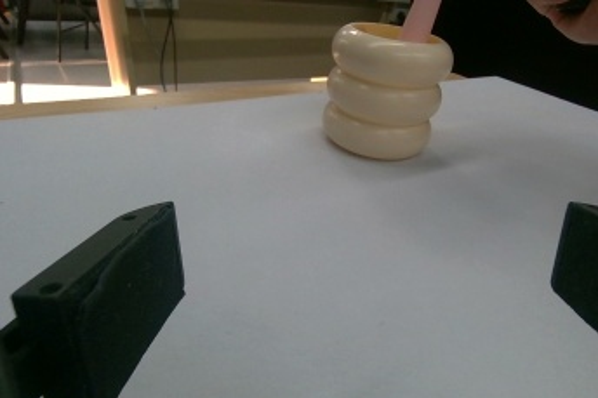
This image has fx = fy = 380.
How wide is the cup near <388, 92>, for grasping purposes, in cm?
9.8
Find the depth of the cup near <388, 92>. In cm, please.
29.9
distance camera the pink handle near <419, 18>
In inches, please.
11.9
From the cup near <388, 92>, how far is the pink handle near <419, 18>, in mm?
68
